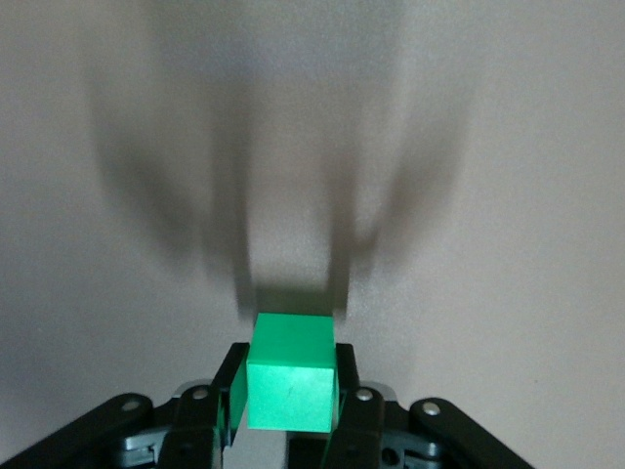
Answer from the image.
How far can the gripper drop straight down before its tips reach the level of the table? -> 2.4 cm
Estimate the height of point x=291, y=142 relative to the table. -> 0.0 cm
